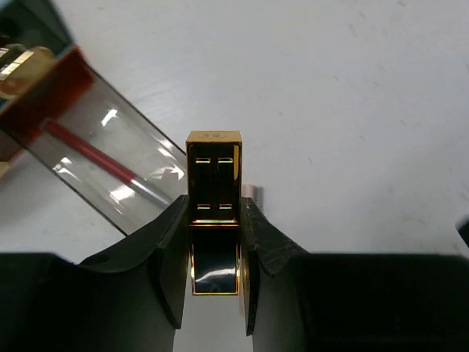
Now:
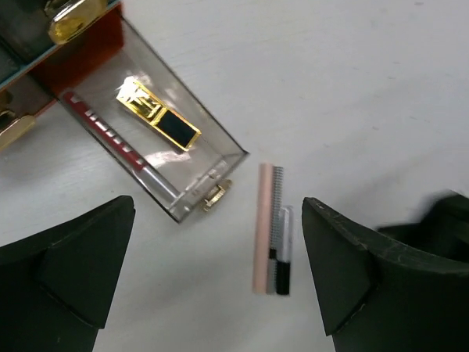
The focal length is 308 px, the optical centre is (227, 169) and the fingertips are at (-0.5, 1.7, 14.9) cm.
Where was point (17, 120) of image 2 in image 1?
out of view
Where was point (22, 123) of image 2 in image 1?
out of view
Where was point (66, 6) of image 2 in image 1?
[6, 65]
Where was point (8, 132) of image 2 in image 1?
out of view
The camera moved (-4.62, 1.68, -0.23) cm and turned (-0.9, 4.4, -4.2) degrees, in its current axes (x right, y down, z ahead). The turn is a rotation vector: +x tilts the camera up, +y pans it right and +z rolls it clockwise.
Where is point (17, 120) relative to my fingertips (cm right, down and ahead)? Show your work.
Same point in image 1: out of view, so can't triangulate
Depth ≈ 21.8 cm
Right of the camera = (x − centre x) × depth ÷ focal length = (17 − 227) × 21.8 ÷ 308 = -14.9 cm
Down from the camera = (y − centre y) × depth ÷ focal length = (120 − 169) × 21.8 ÷ 308 = -3.5 cm
Offset = (right, down, depth) − fingertips = (-14.9, -3.5, 21.8) − (-0.5, 1.7, 14.9) = (-14.4, -5.2, 6.9) cm
Between the fingers? no
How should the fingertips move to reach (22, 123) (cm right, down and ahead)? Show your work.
Same point in image 1: out of view, so can't triangulate
Depth ≈ 22.5 cm
Right of the camera ≈ -15.2 cm
Down from the camera ≈ -3.4 cm
Offset = (right, down, depth) − fingertips = (-15.2, -3.4, 22.5) − (-0.5, 1.7, 14.9) = (-14.7, -5.1, 7.6) cm
Between the fingers? no
